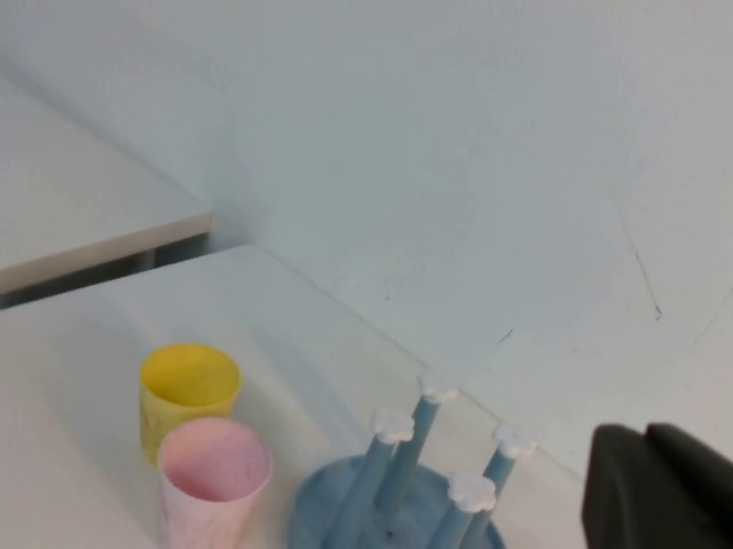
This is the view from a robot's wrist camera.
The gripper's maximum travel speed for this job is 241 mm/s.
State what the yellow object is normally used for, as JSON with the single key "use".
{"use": "holding drinks"}
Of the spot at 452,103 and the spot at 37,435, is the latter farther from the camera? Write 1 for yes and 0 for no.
0
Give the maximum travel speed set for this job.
241 mm/s
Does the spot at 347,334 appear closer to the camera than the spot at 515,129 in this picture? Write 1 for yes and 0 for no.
0
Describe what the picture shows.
A yellow cup and a pink cup stand on a pale surface beside a blue stand with white-tipped upright pegs, with a scuffed white wall behind and part of a dark gripper at the lower right.
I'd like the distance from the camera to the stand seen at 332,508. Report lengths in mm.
It's roughly 566 mm from the lens.
